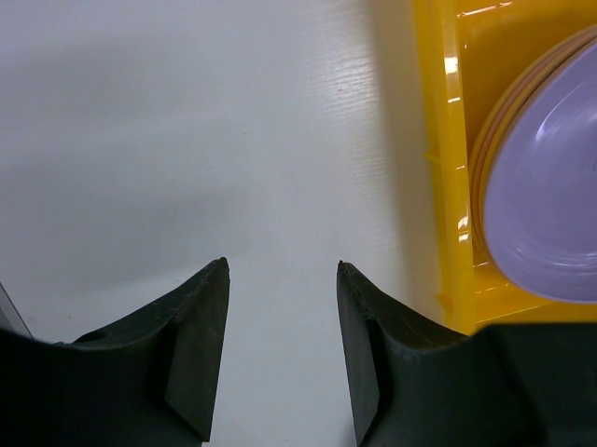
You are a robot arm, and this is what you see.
[request] the spot at pixel (88, 200) vs the spot at pixel (262, 366), which is further away
[reply] spot at pixel (262, 366)
[request] Compute the depth of the spot at pixel (508, 287) in camera coordinates. [inches] Just the number.
[reply] 12.3
[request] So how far away from us is the spot at pixel (430, 199) in this picture? [inches] Just the number.
[reply] 11.2
[request] Give me the depth of the spot at pixel (352, 106). [inches] Just the number.
[reply] 10.0
[request] Tell me how far into the scene the spot at pixel (477, 155) sits, measured from the camera. [inches] Just the number.
[reply] 9.3
[request] what is distance of the spot at pixel (252, 183) to the camera
[inches] Just the number.
[reply] 10.5
[request] Now find how far the spot at pixel (508, 287) is from the spot at pixel (352, 106). [inches] Just the number.
[reply] 8.1
[request] Please compute the straight-line distance between the spot at pixel (262, 366) and the spot at pixel (252, 183). [inches] Just the number.
[reply] 6.7
